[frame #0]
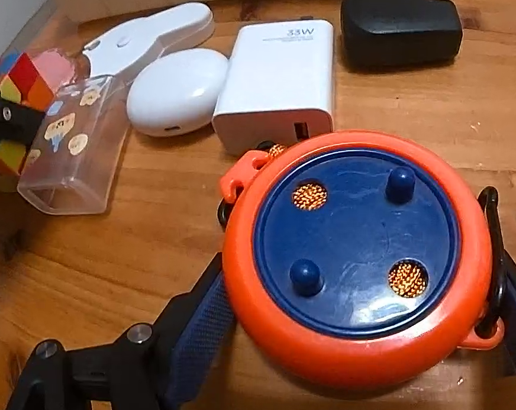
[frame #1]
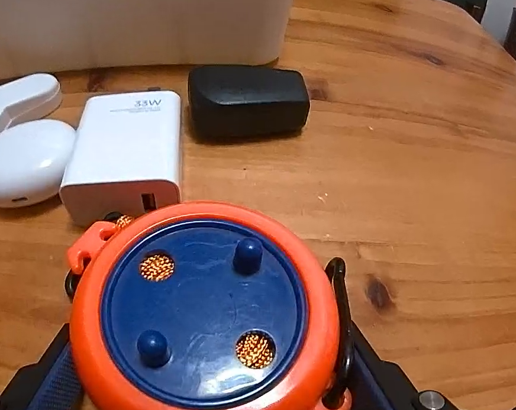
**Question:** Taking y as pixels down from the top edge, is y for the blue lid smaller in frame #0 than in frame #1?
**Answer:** yes

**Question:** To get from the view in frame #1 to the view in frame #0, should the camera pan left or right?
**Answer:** left

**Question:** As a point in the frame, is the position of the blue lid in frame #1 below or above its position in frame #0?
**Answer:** below

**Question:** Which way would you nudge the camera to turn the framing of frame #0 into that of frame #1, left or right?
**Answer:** right

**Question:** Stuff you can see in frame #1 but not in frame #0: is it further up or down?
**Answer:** up

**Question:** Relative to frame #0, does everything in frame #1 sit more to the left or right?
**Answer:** left

